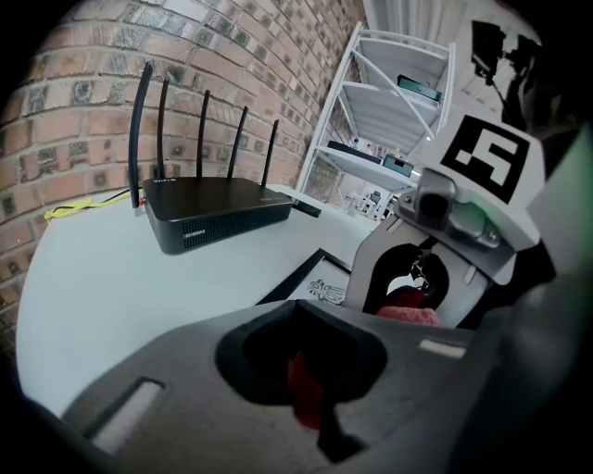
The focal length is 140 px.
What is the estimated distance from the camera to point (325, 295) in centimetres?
14.4

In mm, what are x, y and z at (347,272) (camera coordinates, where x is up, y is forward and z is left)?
(-58, 194, -76)

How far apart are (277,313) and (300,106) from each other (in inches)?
30.73

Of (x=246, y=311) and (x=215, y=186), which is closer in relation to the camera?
(x=246, y=311)

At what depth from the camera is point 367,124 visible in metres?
0.947

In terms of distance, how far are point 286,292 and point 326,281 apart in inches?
2.31

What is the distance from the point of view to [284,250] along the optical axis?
0.691 feet

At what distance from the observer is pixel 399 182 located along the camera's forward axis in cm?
59.1

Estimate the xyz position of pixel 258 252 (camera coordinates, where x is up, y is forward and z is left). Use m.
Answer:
(-0.026, 0.186, 0.050)

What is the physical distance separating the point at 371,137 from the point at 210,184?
1600mm

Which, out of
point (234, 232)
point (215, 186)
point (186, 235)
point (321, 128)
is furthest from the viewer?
point (321, 128)

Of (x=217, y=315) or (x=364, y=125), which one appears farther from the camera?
(x=364, y=125)

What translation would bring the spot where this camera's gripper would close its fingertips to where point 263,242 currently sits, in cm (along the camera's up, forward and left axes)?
(4.0, 10.1, 5.7)

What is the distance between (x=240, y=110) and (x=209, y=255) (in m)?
0.457

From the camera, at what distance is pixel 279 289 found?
0.421 ft

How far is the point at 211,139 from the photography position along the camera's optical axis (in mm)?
321

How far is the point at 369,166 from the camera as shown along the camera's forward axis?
0.601 m

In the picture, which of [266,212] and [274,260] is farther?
[266,212]

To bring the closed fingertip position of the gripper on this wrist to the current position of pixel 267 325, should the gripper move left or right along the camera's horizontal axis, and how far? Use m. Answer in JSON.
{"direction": "left", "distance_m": 0.024}

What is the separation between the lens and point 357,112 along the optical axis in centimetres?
83.1

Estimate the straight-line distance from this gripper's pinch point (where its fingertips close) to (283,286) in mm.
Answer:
30

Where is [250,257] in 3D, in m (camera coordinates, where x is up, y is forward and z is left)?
(-0.031, 0.171, 0.057)

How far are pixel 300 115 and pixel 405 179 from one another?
0.585 meters

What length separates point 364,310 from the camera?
0.088m

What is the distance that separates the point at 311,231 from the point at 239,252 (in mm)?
172

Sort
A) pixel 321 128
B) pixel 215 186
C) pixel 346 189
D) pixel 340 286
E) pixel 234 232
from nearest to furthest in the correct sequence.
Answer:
pixel 340 286 → pixel 234 232 → pixel 215 186 → pixel 321 128 → pixel 346 189

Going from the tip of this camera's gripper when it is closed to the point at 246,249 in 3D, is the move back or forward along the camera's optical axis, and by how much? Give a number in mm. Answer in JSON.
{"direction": "forward", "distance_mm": 71}
